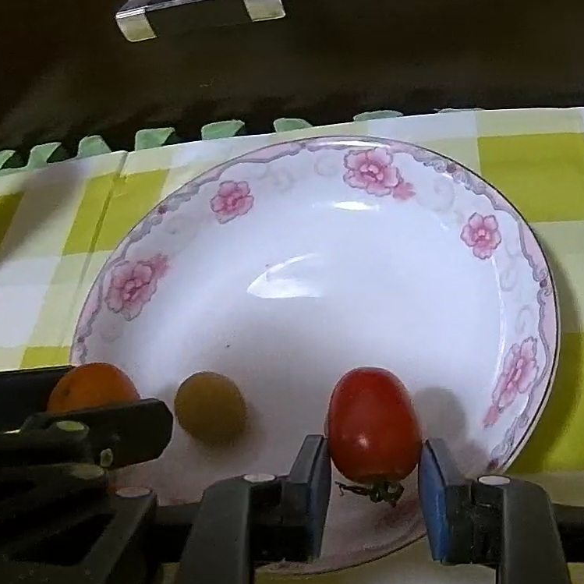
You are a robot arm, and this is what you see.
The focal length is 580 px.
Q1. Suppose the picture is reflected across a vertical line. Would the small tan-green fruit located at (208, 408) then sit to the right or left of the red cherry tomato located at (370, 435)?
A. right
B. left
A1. A

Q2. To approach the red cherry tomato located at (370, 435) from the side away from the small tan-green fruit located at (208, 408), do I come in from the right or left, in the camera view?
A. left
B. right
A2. B

